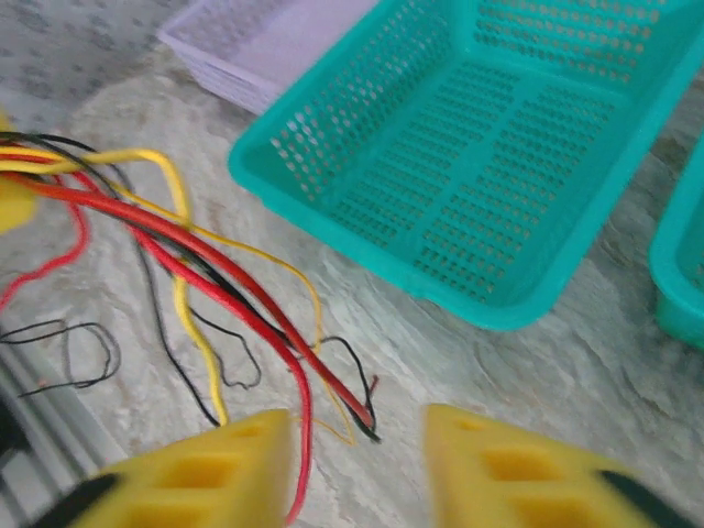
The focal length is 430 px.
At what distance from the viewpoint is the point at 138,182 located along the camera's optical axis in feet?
1.640

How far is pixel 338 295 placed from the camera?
378mm

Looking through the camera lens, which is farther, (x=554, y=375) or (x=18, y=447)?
(x=18, y=447)

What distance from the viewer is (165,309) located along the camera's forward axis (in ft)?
1.336

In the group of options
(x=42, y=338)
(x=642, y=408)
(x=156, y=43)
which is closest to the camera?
(x=642, y=408)

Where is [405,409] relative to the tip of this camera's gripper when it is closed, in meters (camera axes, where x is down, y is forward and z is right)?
(0.074, 0.229, 0.038)

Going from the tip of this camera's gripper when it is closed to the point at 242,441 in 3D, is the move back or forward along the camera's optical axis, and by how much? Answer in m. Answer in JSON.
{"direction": "back", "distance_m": 0.018}

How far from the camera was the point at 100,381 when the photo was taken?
384 millimetres

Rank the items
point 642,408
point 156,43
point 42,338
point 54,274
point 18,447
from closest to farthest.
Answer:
1. point 642,408
2. point 18,447
3. point 42,338
4. point 54,274
5. point 156,43

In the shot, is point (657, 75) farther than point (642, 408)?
Yes

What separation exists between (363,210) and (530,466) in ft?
1.160

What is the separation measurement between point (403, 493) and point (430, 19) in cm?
43.6

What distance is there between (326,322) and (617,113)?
0.338 m

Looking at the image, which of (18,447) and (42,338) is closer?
(18,447)

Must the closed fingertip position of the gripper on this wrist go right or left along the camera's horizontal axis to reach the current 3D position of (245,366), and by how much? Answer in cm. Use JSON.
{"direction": "left", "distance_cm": 9.2}

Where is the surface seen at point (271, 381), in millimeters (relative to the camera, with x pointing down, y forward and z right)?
(96, 353, -68)

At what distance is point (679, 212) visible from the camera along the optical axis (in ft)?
0.795

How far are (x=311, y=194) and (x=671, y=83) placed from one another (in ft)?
0.943

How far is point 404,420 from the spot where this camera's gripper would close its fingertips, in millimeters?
242

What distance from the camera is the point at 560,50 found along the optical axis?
0.426 m

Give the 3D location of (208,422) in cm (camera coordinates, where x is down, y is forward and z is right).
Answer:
(12.9, 34.7, -11.8)

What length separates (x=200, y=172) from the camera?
0.486m

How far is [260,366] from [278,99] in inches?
8.83

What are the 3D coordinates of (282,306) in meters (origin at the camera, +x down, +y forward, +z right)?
(0.037, 0.384, -0.064)

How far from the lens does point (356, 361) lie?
0.347m

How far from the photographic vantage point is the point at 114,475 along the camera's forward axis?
65 millimetres

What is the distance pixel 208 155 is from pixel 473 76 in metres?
0.312
